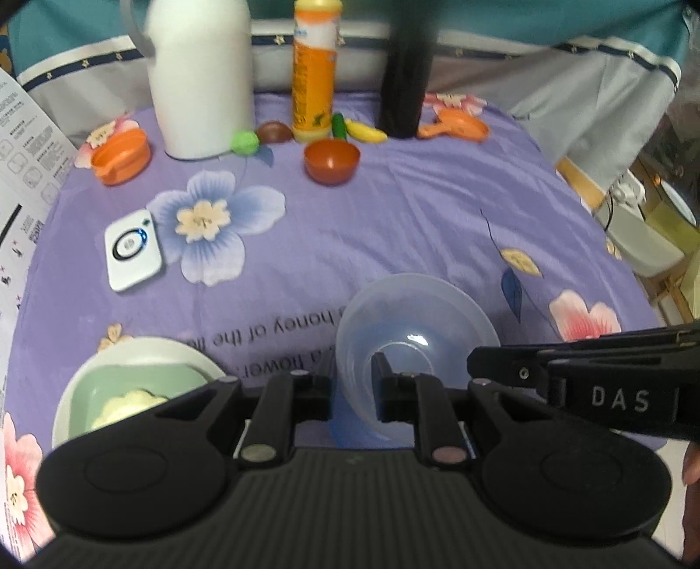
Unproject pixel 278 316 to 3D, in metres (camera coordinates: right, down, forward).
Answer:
(-0.063, 0.031, 0.269)

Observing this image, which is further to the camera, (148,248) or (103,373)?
(148,248)

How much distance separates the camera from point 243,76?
34.3 centimetres

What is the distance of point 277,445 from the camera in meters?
0.06

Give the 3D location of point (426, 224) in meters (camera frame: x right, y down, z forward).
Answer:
(0.082, -0.062, 0.349)

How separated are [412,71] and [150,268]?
1.300 ft

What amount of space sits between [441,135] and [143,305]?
46.1cm

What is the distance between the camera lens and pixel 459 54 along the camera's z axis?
15.80 inches

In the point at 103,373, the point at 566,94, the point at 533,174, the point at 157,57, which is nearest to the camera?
the point at 103,373

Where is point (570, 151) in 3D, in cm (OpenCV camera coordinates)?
(46.5, -27.6, 53.9)

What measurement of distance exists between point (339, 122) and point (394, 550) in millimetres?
483

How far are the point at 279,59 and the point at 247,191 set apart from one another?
251mm

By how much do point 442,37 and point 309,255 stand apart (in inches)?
15.41

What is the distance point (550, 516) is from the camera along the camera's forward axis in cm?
3.6

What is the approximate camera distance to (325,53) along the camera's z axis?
1.020 feet

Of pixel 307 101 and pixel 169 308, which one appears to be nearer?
pixel 169 308

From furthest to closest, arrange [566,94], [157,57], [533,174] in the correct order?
[566,94]
[533,174]
[157,57]

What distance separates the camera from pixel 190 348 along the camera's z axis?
0.22 metres

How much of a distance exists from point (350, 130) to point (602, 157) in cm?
51.0

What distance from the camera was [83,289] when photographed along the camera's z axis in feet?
0.85

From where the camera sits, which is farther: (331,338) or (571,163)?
(571,163)

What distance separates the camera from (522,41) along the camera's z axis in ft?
1.19

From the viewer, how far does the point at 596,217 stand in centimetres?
50.0
